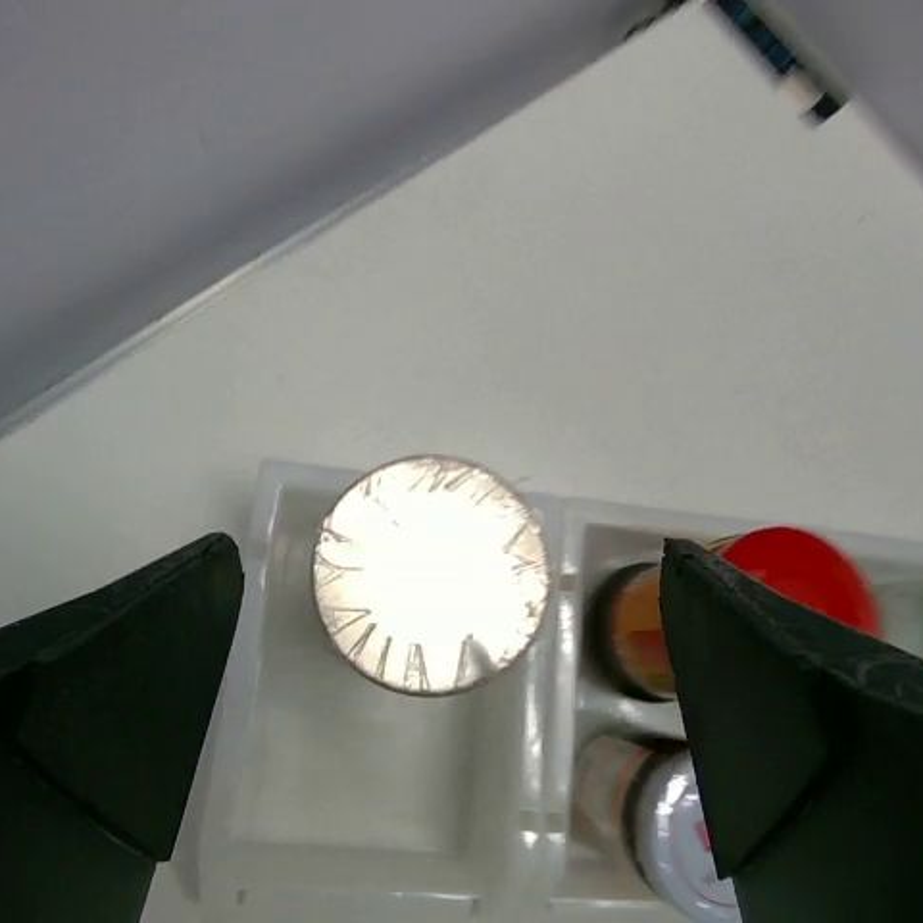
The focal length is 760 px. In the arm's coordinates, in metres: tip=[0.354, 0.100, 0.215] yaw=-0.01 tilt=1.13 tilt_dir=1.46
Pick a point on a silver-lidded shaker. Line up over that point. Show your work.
Silver-lidded shaker: at (433, 572)
Going straight down, the gripper lands at: (415, 579)
Offset right in the image ≈ 0.005 m
Offset up in the image ≈ 0.002 m
Image right, in the arm's axes = (cos(yaw), sin(yaw)) = (cos(-0.01), sin(-0.01)) = (1.000, -0.010)
Image up, in the arm's axes = (-sin(yaw), cos(yaw)) = (0.010, 1.000)
Move = offset right × image right + offset up × image up = 0.005 × (1.000, -0.010) + 0.002 × (0.010, 1.000) = (0.005, 0.002) m
New position = tip + move = (0.354, 0.100) + (0.005, 0.002) = (0.359, 0.102) m
Distance to move = √(0.005² + 0.002²) = 0.005 m
Lined up to begin with (within 0.02 m)? 0.005 < 0.02, so yes
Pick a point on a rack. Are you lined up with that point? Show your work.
Rack: at (354, 793)
Going straight down, the gripper lands at: (415, 579)
Offset right in the image ≈ -0.009 m
Offset up in the image ≈ -0.080 m
Image right, in the arm's axes = (cos(yaw), sin(yaw)) = (cos(-0.01), sin(-0.01)) = (1.000, -0.010)
Image up, in the arm's axes = (-sin(yaw), cos(yaw)) = (0.010, 1.000)
Move = offset right × image right + offset up × image up = -0.009 × (1.000, -0.010) + (-0.080) × (0.010, 1.000) = (-0.010, -0.080) m
New position = tip + move = (0.354, 0.100) + (-0.010, -0.080) = (0.344, 0.020) m
Distance to move = √((-0.010)² + (-0.080)²) = 0.081 m
Lined up (within 0.02 m)? 0.081 ≥ 0.02, so no
